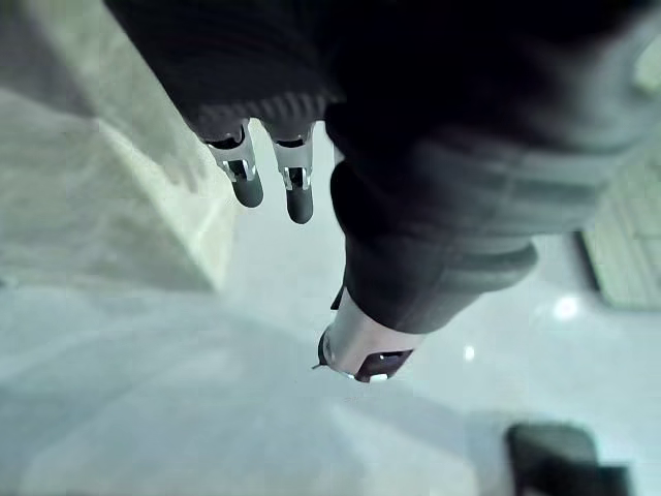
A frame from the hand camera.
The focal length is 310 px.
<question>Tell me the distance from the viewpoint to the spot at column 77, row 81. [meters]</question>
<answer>0.091</answer>
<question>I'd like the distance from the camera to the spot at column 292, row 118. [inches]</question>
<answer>3.6</answer>
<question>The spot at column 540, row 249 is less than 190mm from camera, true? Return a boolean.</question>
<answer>false</answer>
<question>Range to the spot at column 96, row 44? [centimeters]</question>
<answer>9.5</answer>
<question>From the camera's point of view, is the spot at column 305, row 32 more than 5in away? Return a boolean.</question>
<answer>false</answer>
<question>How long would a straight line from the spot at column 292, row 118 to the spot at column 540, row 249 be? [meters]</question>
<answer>0.251</answer>
